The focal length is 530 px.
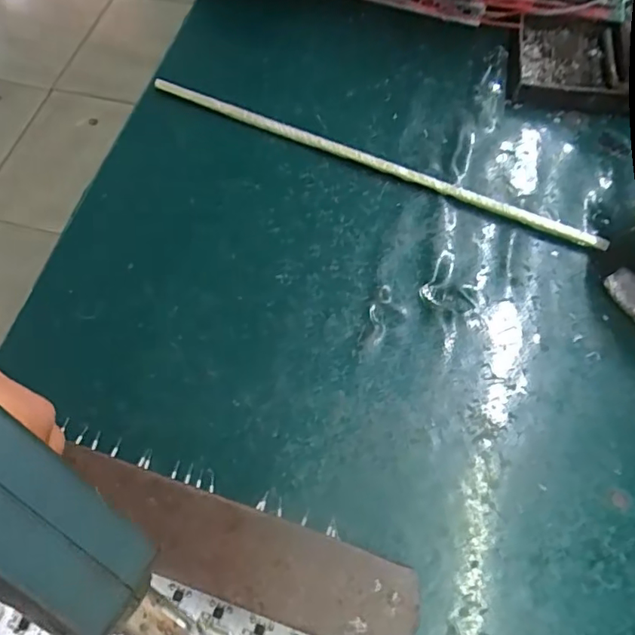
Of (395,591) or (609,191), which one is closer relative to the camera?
(395,591)

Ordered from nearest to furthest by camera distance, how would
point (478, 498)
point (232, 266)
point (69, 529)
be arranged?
point (69, 529) < point (478, 498) < point (232, 266)

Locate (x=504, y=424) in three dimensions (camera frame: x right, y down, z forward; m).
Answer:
(0.085, 0.048, 0.241)

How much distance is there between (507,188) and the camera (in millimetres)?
294

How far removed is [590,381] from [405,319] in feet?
0.299

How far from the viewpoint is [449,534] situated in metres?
0.223

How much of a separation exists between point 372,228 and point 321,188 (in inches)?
1.52

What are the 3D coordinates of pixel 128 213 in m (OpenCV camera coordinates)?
(-0.107, -0.059, 0.303)

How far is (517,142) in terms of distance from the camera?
0.308 meters

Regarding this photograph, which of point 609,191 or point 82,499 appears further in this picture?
point 609,191

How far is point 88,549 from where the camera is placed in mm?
125

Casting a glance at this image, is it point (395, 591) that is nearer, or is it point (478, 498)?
point (395, 591)

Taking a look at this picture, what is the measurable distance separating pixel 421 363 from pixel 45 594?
0.180 meters

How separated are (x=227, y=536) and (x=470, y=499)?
0.103 meters

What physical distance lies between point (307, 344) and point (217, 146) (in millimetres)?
140

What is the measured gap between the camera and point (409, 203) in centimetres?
29.2

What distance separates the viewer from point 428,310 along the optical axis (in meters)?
0.266

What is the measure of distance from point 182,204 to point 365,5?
0.198 m

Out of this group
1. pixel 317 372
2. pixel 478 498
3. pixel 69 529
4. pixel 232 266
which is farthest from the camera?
pixel 232 266

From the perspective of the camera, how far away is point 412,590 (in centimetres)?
20.1

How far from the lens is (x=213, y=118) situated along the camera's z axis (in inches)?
13.06

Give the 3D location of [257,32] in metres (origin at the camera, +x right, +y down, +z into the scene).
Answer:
(-0.050, -0.237, 0.441)

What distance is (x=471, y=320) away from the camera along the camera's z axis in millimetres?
265
